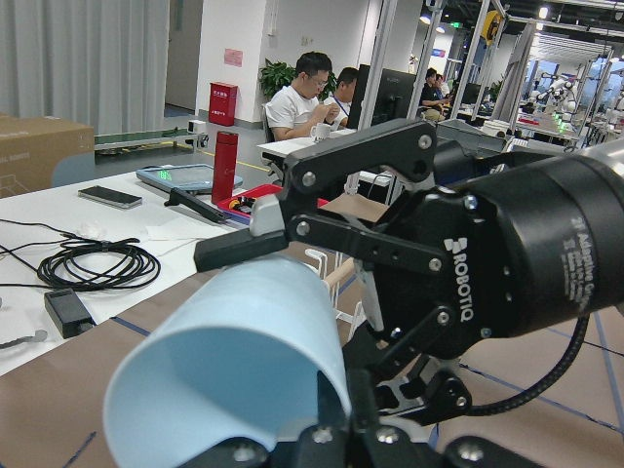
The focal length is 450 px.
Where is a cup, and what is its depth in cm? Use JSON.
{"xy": [228, 370], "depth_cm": 19.3}
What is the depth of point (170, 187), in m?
1.37
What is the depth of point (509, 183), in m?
0.19
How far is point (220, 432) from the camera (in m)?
0.18
